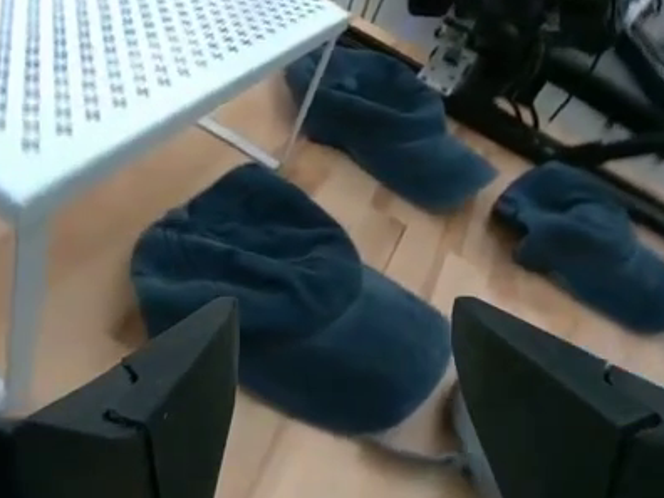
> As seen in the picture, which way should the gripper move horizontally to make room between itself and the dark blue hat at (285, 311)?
right
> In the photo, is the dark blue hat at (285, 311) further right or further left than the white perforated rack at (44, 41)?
right
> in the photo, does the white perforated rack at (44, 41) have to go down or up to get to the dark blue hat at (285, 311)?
down
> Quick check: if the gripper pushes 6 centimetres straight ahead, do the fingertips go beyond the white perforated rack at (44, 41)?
no
